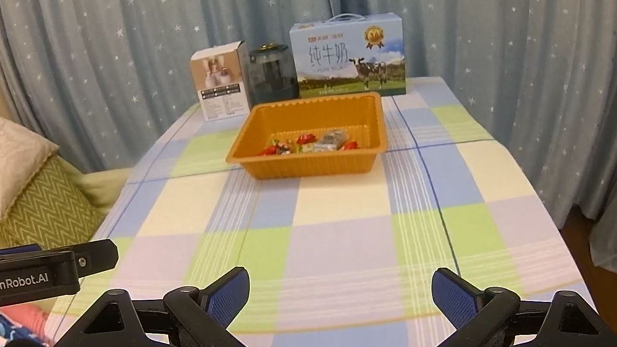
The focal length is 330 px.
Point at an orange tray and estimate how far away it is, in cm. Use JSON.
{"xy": [357, 114], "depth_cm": 66.4}
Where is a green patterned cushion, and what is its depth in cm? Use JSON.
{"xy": [70, 224], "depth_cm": 90.6}
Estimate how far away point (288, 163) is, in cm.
53.6
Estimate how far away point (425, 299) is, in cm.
35.2
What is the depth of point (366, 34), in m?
0.71
